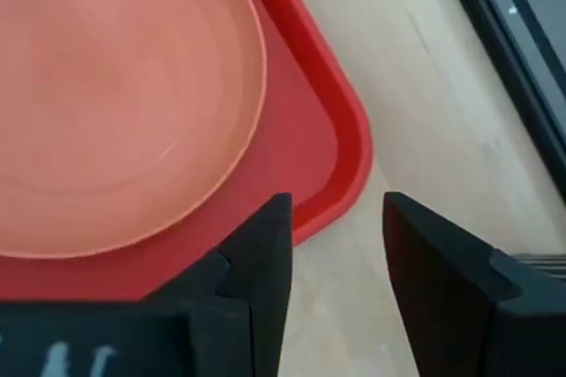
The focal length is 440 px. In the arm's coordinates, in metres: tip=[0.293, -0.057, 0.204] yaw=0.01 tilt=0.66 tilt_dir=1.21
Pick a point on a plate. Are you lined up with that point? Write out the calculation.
Plate: pixel (63, 57)
Where the gripper would land, going straight down: (227, 233)
Offset right in the picture: about -0.115 m
Offset up in the picture: about 0.110 m
Picture right, in the arm's axes = (cos(yaw), sin(yaw)) = (cos(0.01), sin(0.01)) = (1.000, 0.010)
Picture up, in the arm's axes = (-sin(yaw), cos(yaw)) = (-0.010, 1.000)
Move = offset right * picture right + offset up * picture up = -0.115 * (1.000, 0.010) + 0.110 * (-0.010, 1.000) = (-0.116, 0.109) m
Target = tip + move = (0.293, -0.057) + (-0.116, 0.109) = (0.177, 0.052) m
Distance to move = sqrt((-0.116)^2 + 0.109^2) = 0.159 m
Lined up (within 0.02 m)? 0.159 >= 0.02, so no
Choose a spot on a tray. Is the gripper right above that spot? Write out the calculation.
Tray: pixel (308, 159)
Where the gripper would land, going straight down: (227, 233)
Offset right in the picture: about 0.059 m
Offset up in the picture: about 0.054 m
Picture right, in the arm's axes = (cos(yaw), sin(yaw)) = (cos(0.01), sin(0.01)) = (1.000, 0.010)
Picture up, in the arm's axes = (-sin(yaw), cos(yaw)) = (-0.010, 1.000)
Move = offset right * picture right + offset up * picture up = 0.059 * (1.000, 0.010) + 0.054 * (-0.010, 1.000) = (0.058, 0.055) m
Target = tip + move = (0.293, -0.057) + (0.058, 0.055) = (0.351, -0.002) m
Distance to move = sqrt(0.058^2 + 0.055^2) = 0.080 m
Lined up (within 0.02 m)? 0.080 >= 0.02, so no
